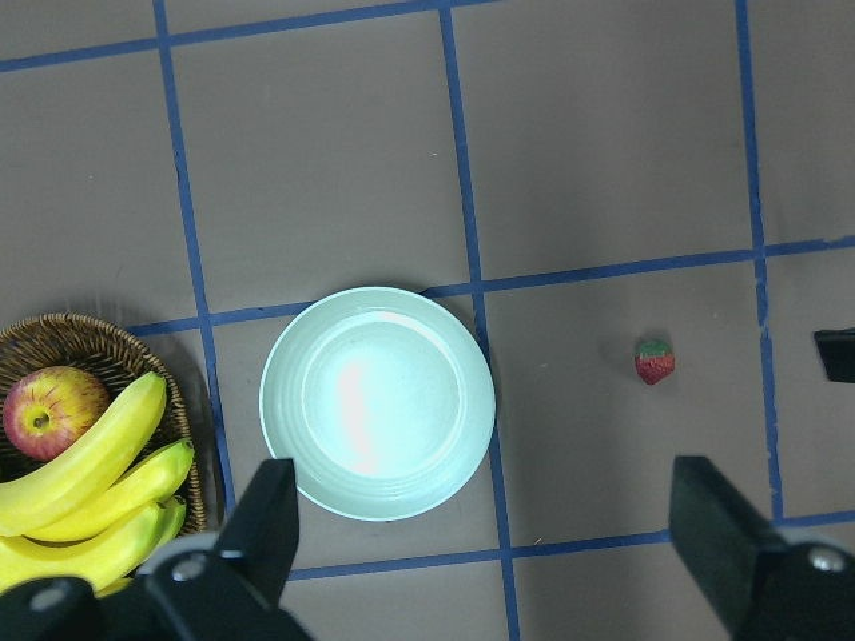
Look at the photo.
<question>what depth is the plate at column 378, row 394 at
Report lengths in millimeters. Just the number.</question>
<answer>533</answer>
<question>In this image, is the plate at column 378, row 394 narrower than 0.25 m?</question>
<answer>Yes.</answer>
